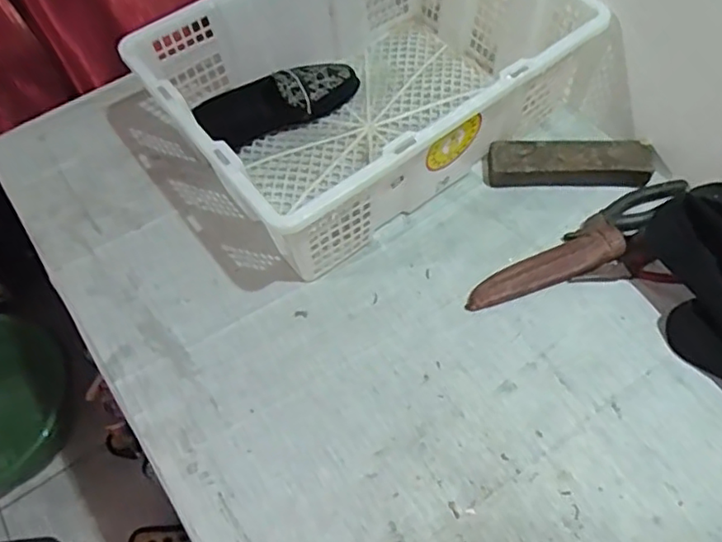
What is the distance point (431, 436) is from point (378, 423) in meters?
0.054

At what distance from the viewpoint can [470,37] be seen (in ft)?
2.887

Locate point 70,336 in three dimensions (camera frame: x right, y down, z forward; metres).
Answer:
(-0.621, 0.141, 1.342)

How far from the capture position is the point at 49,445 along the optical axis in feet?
4.531

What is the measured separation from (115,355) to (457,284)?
0.385 m

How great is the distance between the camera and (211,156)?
0.607m

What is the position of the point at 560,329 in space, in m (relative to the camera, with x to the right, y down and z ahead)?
(0.218, 0.064, 0.679)

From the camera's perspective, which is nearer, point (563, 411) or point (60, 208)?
point (563, 411)

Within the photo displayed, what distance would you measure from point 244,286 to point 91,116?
1.154 ft

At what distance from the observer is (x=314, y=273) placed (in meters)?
0.713

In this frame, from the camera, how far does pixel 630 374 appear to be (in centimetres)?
65.0

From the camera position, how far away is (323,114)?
0.840 m

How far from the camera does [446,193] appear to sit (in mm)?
790

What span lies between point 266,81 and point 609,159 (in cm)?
45.4

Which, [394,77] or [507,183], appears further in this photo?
[394,77]

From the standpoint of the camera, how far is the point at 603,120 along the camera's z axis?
2.643 ft

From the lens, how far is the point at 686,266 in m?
0.665

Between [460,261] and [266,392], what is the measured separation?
267mm

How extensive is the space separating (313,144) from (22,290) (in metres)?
0.833

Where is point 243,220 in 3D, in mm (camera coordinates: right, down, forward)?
(-147, -63, 775)

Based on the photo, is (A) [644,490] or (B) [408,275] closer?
(A) [644,490]

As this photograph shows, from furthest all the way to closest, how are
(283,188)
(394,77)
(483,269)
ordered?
(394,77)
(283,188)
(483,269)

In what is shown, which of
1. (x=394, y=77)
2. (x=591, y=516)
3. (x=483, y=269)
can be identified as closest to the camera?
(x=591, y=516)
